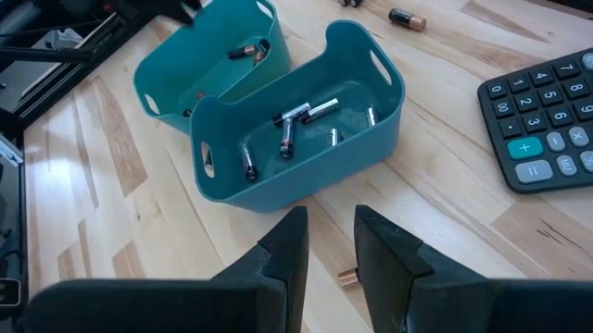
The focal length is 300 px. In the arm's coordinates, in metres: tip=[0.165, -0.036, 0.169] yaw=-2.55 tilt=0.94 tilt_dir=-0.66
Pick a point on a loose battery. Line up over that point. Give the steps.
Loose battery: pixel (349, 277)
Spot straight below the gripper: (394, 288)
Error right in the image ≈ -0.035 m
Error up in the image ≈ 0.010 m
Image right, in the arm's axes = (cos(yaw), sin(yaw)) = (cos(-2.55), sin(-2.55)) = (-0.830, -0.558)
Image up, in the arm's axes = (-sin(yaw), cos(yaw)) = (0.558, -0.830)
Move = error right × image right + error up × image up = -0.035 × (-0.830, -0.558) + 0.010 × (0.558, -0.830) = (0.035, 0.011) m
Target = tip + move = (0.165, -0.036) + (0.035, 0.011) = (0.200, -0.025) m
Distance to move = √(0.035² + 0.011²) = 0.037 m
Lined up already (within 0.02 m)? 0.037 ≥ 0.02, so no
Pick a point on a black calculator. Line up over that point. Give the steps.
Black calculator: pixel (547, 115)
Spot straight below the gripper: (394, 288)
Error right in the image ≈ 0.144 m
Error up in the image ≈ 0.125 m
Image right, in the arm's axes = (cos(yaw), sin(yaw)) = (cos(-2.55), sin(-2.55)) = (-0.830, -0.558)
Image up, in the arm's axes = (-sin(yaw), cos(yaw)) = (0.558, -0.830)
Move = error right × image right + error up × image up = 0.144 × (-0.830, -0.558) + 0.125 × (0.558, -0.830) = (-0.050, -0.184) m
Target = tip + move = (0.165, -0.036) + (-0.050, -0.184) = (0.115, -0.220) m
Distance to move = √((-0.050)² + (-0.184)²) = 0.191 m
Lined up already (within 0.02 m)? 0.191 ≥ 0.02, so no
